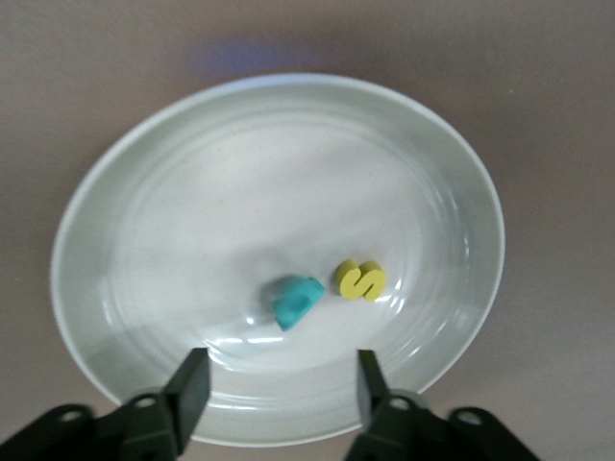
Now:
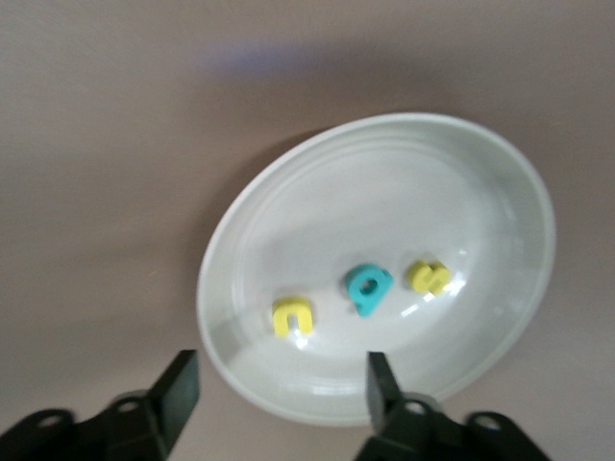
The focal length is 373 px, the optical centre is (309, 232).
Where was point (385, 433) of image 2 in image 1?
on the gripper
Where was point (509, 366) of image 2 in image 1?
[465, 380]
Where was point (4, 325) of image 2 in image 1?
out of view
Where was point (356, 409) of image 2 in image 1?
[283, 431]
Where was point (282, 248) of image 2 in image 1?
[173, 248]
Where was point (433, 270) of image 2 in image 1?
[364, 272]
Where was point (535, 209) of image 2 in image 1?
[481, 205]
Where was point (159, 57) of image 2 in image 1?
out of view
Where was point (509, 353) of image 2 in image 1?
[464, 367]
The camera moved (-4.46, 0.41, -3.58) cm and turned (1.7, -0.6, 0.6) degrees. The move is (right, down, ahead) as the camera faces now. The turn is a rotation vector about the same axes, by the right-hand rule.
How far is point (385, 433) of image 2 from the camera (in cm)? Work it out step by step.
Match in image 1: it moves with the camera, so can't triangulate
Depth ~ 9.7 cm
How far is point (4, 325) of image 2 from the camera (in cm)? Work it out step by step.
Match in image 1: out of view, so can't triangulate
Depth ~ 20.1 cm
